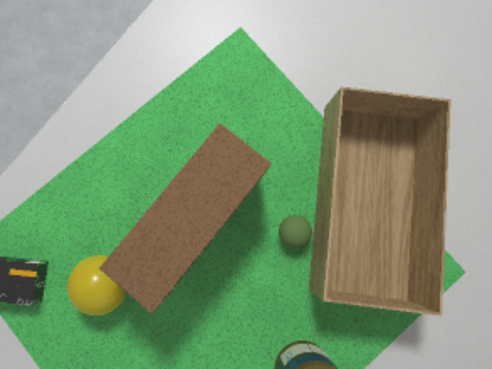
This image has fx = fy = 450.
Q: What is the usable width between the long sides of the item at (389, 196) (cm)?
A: 11.6 cm
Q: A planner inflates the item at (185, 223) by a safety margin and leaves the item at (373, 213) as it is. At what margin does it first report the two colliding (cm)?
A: 7.2 cm
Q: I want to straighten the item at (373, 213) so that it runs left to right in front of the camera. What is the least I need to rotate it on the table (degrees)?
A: 83°
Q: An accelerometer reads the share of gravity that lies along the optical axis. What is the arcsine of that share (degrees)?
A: 84°
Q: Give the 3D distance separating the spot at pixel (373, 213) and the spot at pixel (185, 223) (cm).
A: 26.0 cm
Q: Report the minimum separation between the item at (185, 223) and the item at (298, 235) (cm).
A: 5.2 cm
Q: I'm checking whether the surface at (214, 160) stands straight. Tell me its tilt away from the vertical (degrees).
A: 90°
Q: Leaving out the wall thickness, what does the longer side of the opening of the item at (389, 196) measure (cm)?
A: 22.7 cm
